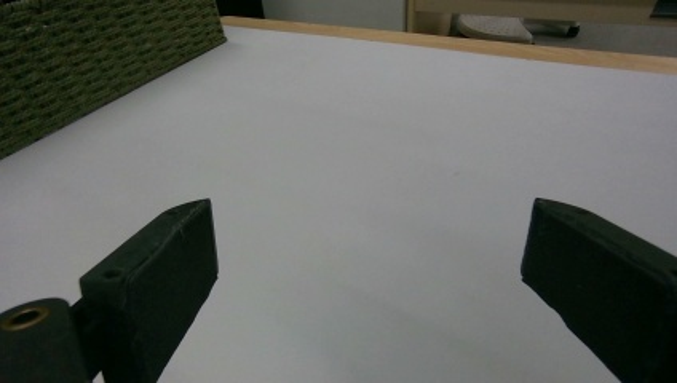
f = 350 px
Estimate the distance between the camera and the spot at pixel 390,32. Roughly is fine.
Around 21 inches.

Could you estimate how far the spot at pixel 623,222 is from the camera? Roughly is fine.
Around 8 inches.

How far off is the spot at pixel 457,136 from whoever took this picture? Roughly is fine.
Around 12 inches.

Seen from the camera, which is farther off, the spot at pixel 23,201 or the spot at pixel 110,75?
The spot at pixel 110,75.

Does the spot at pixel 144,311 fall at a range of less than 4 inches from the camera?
Yes.

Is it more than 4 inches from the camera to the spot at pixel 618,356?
No.

